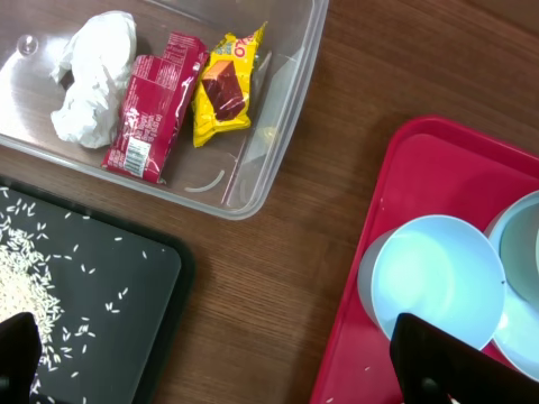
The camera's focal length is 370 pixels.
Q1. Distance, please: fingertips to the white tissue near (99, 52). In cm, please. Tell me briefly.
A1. That's about 25.1 centimeters.

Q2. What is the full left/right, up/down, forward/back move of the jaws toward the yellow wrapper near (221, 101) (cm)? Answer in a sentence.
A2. The yellow wrapper near (221, 101) is 0.3 centimeters right, 1.8 centimeters up and 22.2 centimeters forward.

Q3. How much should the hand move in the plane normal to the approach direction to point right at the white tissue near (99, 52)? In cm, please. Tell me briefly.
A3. Move 9.1 centimeters left and 5.4 centimeters up.

